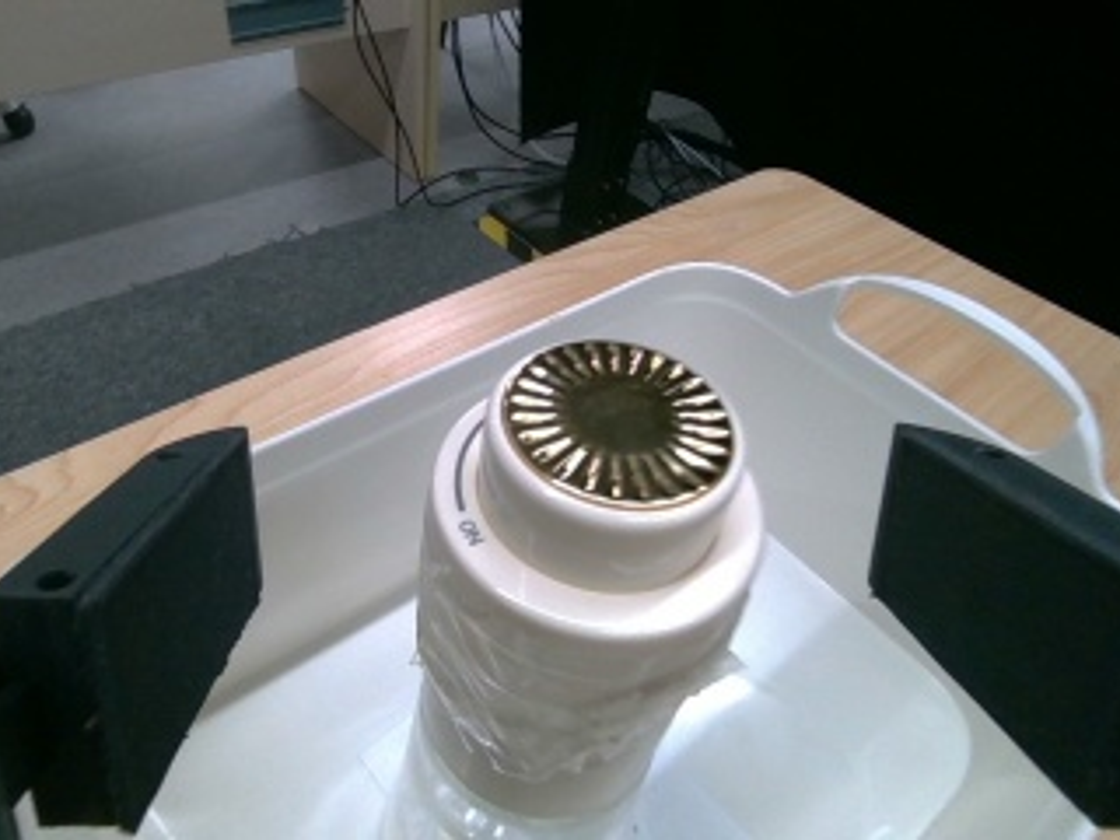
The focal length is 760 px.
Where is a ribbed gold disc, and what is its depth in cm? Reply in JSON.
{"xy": [621, 428], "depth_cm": 8.9}
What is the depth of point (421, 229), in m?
1.556
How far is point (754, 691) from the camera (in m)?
0.257
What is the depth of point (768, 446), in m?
0.286
